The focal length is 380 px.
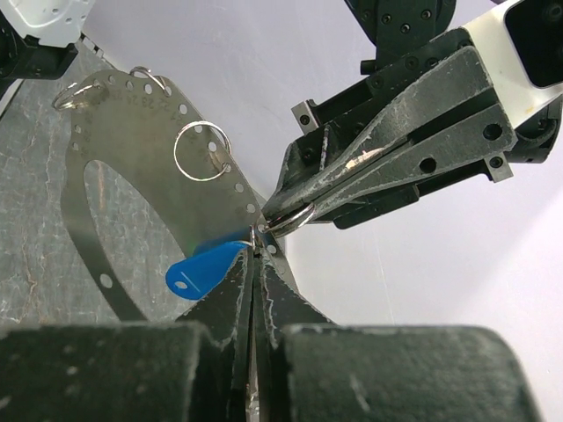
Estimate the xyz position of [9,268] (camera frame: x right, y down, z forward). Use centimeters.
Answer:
(-31.2, 6.6, 41.3)

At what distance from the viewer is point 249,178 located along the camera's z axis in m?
1.071

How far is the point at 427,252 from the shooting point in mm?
858

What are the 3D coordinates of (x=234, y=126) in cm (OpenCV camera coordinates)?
(-11.5, -20.6, 91.8)

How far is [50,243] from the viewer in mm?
467

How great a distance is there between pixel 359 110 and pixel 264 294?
0.138 meters

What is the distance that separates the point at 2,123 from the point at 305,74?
1.862ft

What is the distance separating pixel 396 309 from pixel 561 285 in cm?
29.3

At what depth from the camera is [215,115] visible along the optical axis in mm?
894

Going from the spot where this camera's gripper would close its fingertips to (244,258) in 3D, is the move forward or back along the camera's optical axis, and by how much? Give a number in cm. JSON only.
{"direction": "back", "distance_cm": 1.9}

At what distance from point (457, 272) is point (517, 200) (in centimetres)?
19.4

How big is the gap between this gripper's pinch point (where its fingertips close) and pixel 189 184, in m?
0.038

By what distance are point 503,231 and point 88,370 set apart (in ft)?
2.942

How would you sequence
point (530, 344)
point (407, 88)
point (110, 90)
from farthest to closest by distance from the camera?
point (530, 344) > point (407, 88) > point (110, 90)

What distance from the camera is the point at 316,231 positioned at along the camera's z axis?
3.456ft

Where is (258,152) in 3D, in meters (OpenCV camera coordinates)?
(-0.062, -0.153, 0.993)

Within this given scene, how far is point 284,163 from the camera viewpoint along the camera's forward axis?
0.684ft

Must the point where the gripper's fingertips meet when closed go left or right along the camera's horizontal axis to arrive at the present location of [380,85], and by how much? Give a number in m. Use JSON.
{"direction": "right", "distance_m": 0.062}

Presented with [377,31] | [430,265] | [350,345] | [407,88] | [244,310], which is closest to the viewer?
[350,345]

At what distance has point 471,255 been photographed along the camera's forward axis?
807mm

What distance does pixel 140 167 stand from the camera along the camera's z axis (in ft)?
0.500

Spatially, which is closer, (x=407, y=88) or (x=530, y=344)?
(x=407, y=88)

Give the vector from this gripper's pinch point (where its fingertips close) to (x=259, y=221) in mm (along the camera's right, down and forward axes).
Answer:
(2, -13, 6)

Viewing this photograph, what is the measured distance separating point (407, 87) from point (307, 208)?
7.4cm

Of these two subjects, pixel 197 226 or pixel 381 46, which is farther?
pixel 381 46

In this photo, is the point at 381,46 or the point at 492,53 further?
the point at 381,46

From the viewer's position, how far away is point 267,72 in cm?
80.5
